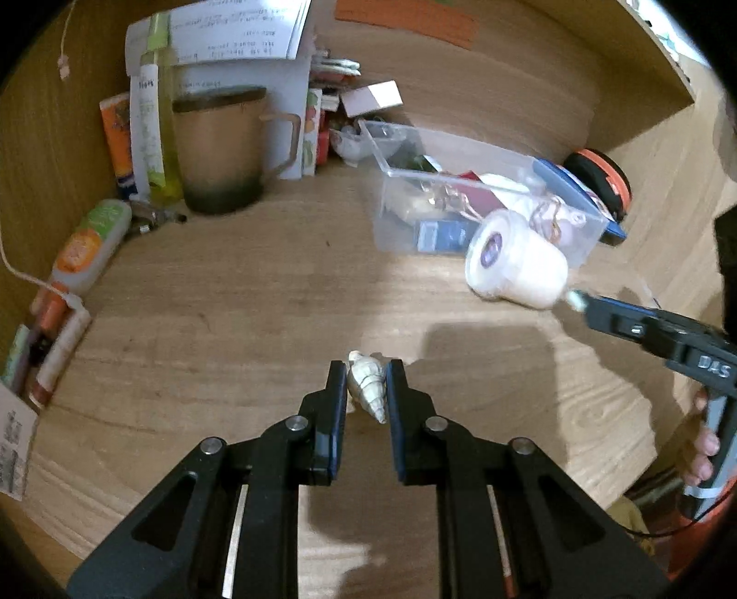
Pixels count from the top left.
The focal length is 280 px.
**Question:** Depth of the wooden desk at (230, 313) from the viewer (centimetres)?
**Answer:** About 16.2 cm.

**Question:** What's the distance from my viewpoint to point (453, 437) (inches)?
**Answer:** About 2.8 in.

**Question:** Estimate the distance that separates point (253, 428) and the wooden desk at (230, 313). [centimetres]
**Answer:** It comes to 7.5 cm.

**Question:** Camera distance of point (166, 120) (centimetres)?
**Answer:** 17.9 cm.

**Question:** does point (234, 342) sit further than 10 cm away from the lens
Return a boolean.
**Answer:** True

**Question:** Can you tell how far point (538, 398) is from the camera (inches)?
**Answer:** Close to 6.0 in.

